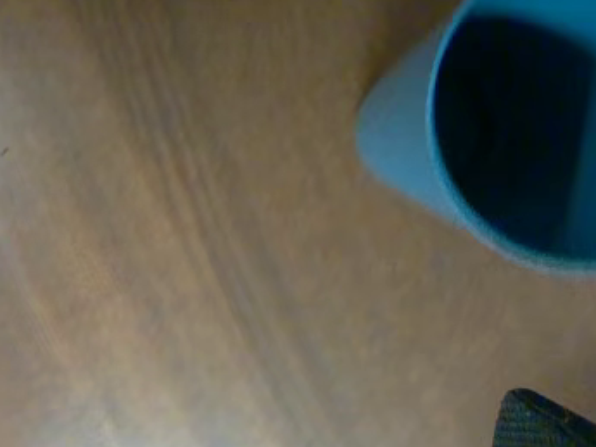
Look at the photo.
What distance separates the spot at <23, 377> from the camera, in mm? roughly 327 mm
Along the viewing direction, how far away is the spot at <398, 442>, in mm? roughly 349 mm
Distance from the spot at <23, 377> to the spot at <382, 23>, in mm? roughly 298 mm
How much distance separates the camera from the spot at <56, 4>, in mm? roughly 303 mm
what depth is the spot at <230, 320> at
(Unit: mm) roughly 332 mm
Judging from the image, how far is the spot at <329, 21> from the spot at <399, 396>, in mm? roughly 223 mm
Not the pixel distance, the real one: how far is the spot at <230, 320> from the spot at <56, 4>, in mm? roughly 208 mm
